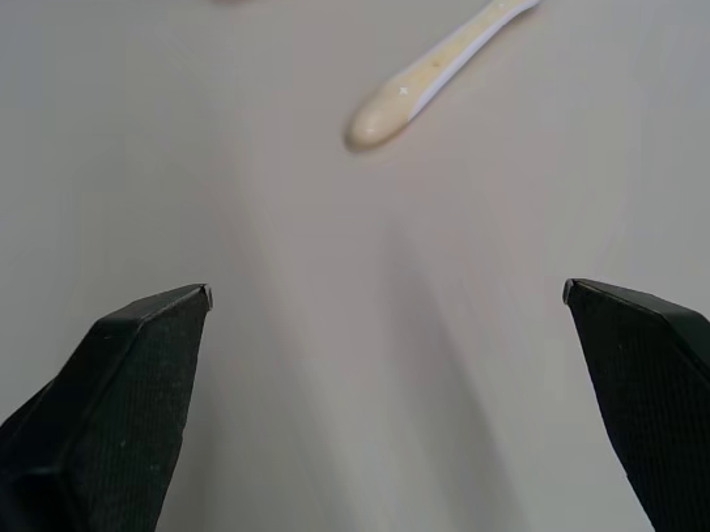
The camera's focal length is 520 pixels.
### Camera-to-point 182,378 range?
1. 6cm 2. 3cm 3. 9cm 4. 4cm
3

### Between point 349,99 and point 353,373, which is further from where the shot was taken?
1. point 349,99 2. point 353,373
1

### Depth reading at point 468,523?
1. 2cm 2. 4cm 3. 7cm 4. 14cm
4

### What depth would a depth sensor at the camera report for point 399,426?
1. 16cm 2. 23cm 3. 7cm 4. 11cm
1

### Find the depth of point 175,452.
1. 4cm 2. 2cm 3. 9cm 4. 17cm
3

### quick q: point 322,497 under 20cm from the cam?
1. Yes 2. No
1

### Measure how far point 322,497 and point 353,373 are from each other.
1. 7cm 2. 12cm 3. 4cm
3

